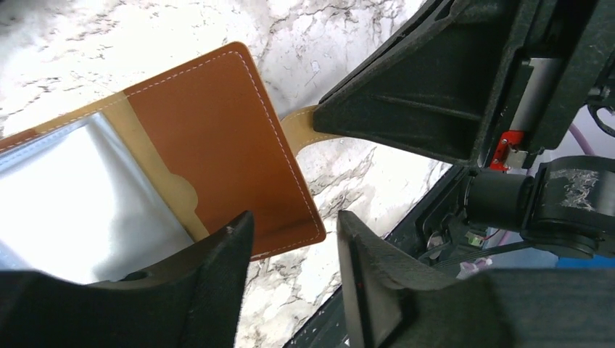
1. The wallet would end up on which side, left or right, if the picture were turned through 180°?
right
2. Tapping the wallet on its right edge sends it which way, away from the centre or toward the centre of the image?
away from the centre
